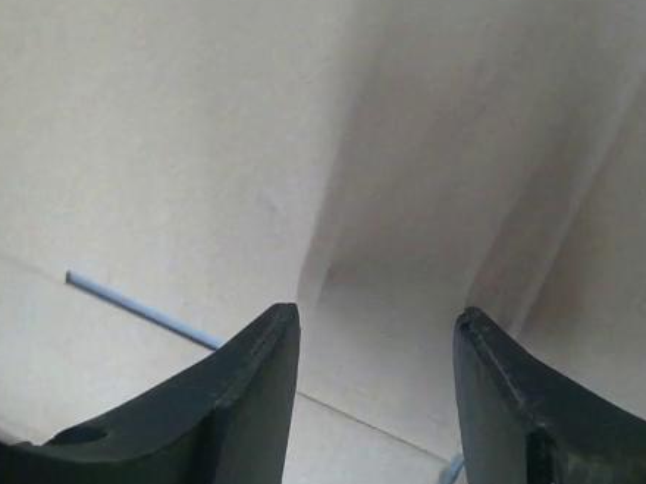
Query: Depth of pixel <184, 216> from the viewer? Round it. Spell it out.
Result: Seventeen centimetres
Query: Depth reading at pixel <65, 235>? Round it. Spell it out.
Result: Eighteen centimetres
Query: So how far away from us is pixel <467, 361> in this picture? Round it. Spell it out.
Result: Twelve centimetres
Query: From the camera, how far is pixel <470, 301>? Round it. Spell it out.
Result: Fifteen centimetres
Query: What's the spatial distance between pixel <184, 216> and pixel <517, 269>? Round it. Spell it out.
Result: Eight centimetres
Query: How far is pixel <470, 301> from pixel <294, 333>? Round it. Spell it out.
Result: Four centimetres
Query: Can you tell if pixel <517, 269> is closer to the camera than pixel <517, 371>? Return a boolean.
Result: False
